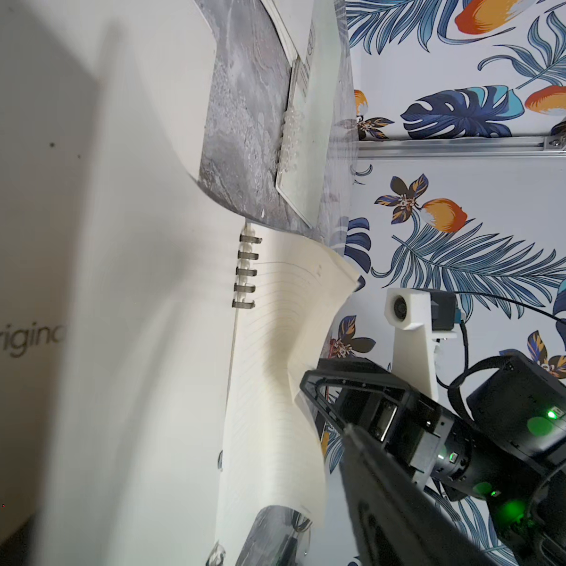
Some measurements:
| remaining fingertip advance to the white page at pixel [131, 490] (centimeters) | 1.7 |
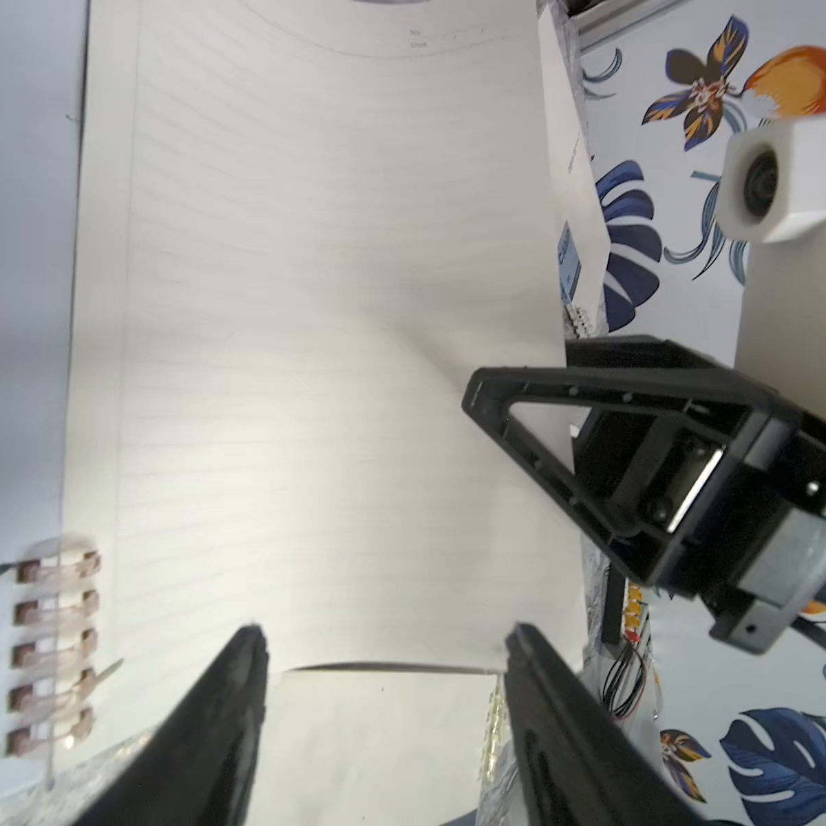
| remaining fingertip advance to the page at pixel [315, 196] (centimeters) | 14.7 |
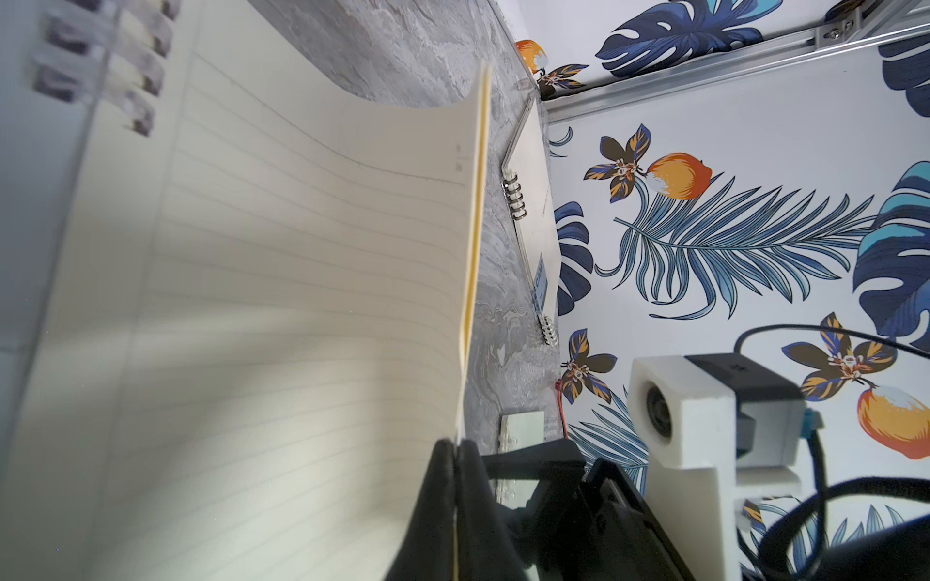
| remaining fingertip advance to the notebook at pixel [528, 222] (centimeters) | 30.2 |
